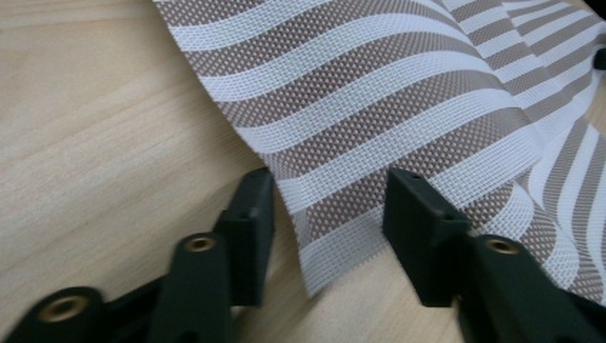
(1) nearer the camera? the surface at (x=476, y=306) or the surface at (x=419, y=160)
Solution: the surface at (x=476, y=306)
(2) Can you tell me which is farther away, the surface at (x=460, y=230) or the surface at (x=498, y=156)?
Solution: the surface at (x=498, y=156)
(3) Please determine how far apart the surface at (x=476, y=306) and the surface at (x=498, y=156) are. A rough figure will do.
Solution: about 0.08 meters
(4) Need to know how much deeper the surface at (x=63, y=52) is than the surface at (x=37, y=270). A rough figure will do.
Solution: about 0.03 meters
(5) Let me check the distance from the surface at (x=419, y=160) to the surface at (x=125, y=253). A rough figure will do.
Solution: about 0.09 meters
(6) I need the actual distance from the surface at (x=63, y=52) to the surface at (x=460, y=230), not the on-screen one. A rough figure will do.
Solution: about 0.14 meters
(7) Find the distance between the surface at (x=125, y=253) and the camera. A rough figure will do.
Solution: about 0.09 meters
